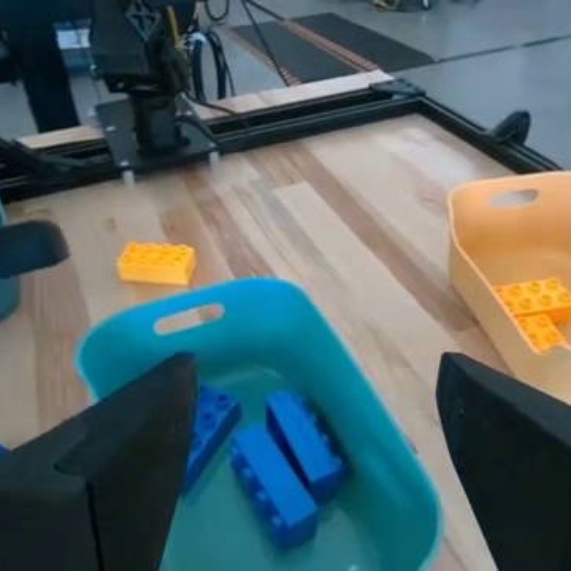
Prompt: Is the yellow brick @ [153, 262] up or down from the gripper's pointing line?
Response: Down

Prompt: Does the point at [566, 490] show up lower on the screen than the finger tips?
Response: Yes

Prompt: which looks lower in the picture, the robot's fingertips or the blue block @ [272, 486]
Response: The blue block @ [272, 486]

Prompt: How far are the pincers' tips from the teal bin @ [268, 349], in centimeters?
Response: 26.0 cm

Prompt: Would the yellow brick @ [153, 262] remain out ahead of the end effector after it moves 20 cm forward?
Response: Yes

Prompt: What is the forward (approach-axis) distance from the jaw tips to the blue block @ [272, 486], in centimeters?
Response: 12.7 cm

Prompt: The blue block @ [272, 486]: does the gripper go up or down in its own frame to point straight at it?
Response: Down

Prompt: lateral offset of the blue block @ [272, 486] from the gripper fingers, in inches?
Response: Left: 0.4 in

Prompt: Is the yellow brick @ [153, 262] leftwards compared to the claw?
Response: Yes

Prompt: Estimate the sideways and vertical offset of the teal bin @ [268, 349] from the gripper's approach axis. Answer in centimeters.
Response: Left: 1.3 cm, down: 11.5 cm

